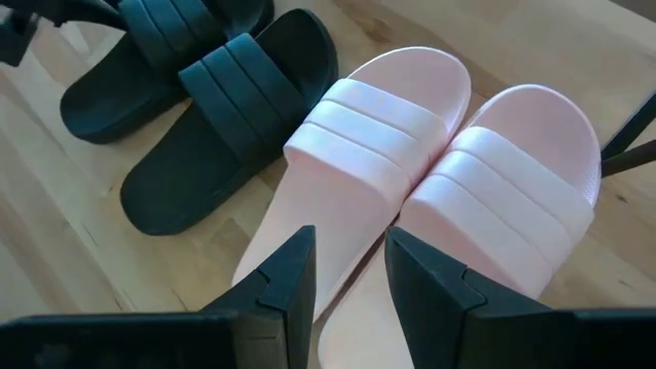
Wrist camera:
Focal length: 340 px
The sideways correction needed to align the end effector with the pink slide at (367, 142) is 1.7 centimeters to the right.
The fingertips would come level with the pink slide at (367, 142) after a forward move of 12.5 centimeters.
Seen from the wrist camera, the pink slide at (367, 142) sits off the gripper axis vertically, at 0.3 centimeters up.
